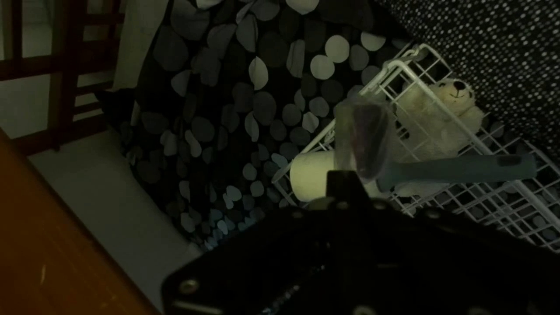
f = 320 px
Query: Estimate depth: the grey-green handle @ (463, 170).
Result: ~30.2 centimeters.
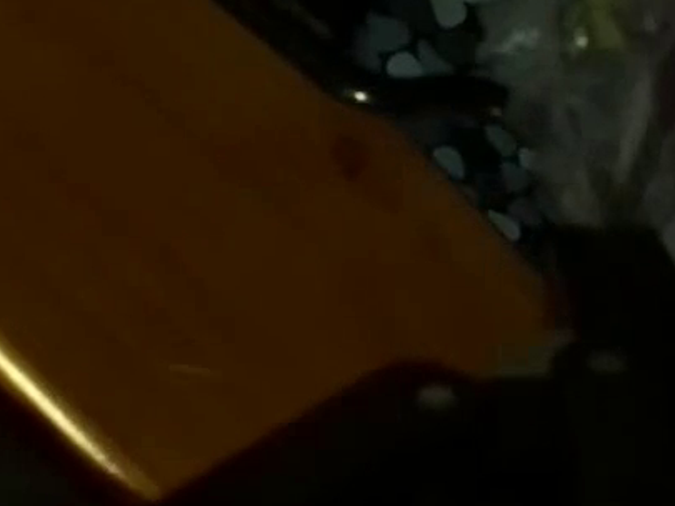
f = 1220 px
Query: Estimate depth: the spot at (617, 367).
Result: ~12.5 centimeters.
